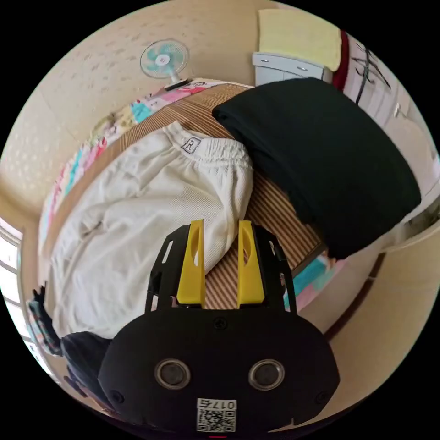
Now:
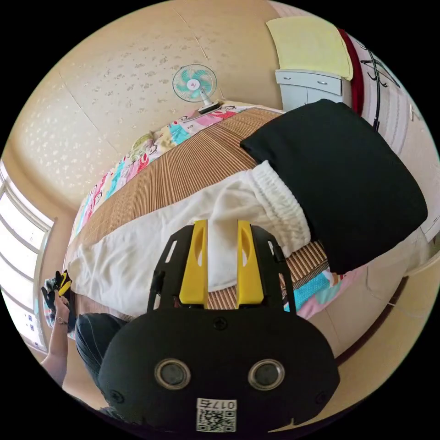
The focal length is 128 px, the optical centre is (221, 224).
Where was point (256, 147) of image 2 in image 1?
[237, 113]
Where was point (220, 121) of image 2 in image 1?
[188, 96]
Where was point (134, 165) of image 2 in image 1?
[92, 152]
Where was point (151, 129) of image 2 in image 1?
[112, 110]
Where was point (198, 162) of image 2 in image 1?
hidden
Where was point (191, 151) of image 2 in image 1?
[154, 128]
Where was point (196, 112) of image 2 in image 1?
[162, 89]
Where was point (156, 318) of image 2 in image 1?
on the gripper
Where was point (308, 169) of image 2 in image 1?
[304, 139]
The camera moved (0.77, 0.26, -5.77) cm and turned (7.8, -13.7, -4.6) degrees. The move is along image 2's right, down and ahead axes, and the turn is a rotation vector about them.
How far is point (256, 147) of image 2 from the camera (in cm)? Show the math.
In image 1: (237, 113)
Lens distortion: too large to triangulate
Depth by eye: about 23.6 cm
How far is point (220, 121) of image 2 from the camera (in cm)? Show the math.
In image 1: (188, 96)
Lens distortion: too large to triangulate
Depth by eye: about 64.6 cm
